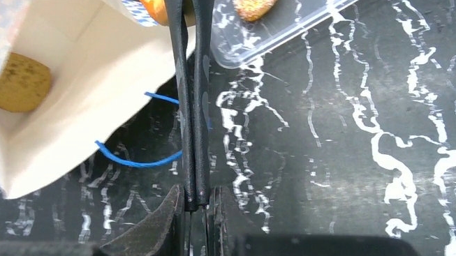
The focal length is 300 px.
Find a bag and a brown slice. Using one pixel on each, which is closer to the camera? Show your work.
Bag: pixel (103, 48), depth ≈ 43.0 cm
Brown slice: pixel (253, 3), depth ≈ 34.7 cm
Depths: 34.7 < 43.0
Closer to the camera: brown slice
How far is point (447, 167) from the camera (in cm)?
24.6
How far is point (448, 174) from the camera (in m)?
0.244
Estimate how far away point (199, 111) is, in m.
0.135
